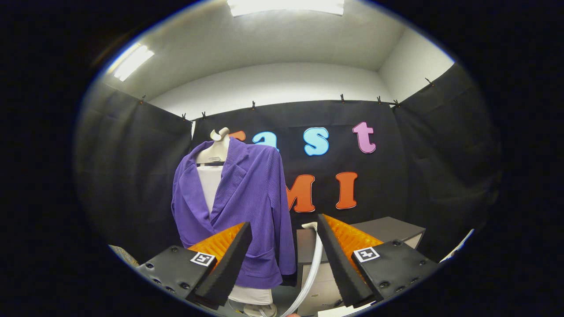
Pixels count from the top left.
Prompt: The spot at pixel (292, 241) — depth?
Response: 403 millimetres.

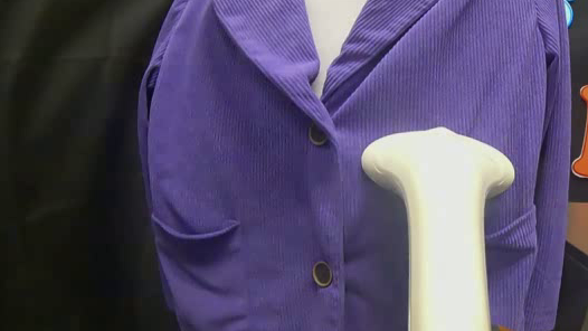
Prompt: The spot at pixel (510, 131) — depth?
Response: 261 millimetres.

